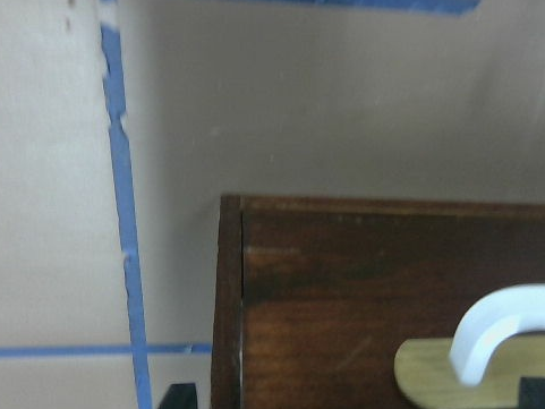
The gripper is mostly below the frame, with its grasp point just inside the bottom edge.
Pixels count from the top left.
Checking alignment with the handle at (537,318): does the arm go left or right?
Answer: Right.
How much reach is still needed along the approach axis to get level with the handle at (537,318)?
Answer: Approx. 4.2cm.
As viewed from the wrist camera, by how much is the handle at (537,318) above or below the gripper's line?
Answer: Up by 1.0cm.
